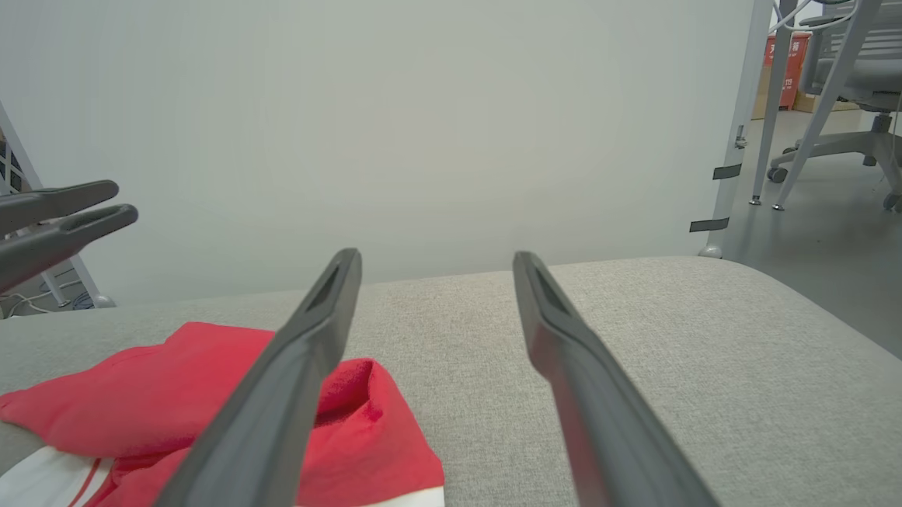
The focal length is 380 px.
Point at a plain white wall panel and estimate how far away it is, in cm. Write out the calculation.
Position in the image: (393, 104)
Opposite edges: (12, 125), (734, 125)
Apparent size = 734 - 12 = 722 px
Real size ≈ 119.6 cm
Distance = focal length × real size / apparent size = 380 × 119.6 / 722 = 62.9 cm
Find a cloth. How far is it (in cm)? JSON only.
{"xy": [145, 398], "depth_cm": 25.2}
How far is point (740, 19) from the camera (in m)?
0.518
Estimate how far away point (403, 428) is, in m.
0.201
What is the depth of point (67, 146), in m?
0.636
